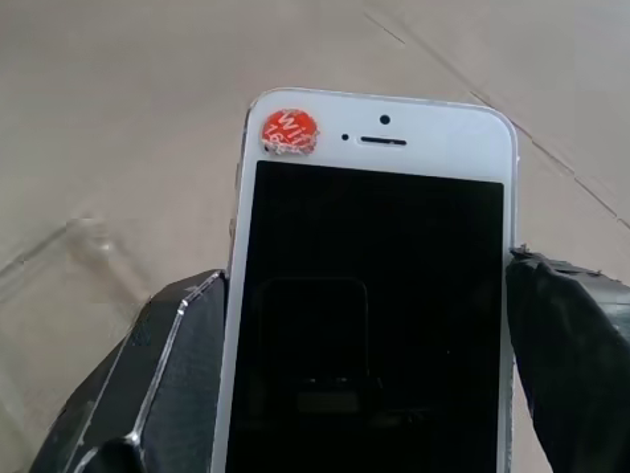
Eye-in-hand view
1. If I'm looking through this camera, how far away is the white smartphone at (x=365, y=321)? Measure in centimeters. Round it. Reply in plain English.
The white smartphone at (x=365, y=321) has a depth from the camera of 10 centimeters.
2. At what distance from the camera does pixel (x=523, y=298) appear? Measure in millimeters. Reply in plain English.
The z-distance from the camera to pixel (x=523, y=298) is 93 millimeters.
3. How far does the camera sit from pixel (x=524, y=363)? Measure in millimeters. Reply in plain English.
From where the picture was taken, pixel (x=524, y=363) is about 91 millimeters away.
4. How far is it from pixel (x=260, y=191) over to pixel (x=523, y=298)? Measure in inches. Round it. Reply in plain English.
The Euclidean distance from pixel (x=260, y=191) to pixel (x=523, y=298) measures 2 inches.
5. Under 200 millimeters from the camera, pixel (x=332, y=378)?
Yes.
